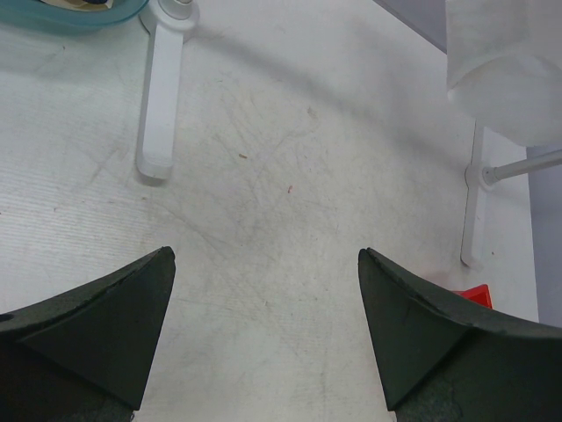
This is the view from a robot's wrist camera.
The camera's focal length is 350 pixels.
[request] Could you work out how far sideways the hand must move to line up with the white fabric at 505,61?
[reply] 22.2 cm to the right
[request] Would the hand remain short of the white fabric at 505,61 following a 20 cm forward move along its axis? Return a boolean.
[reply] true
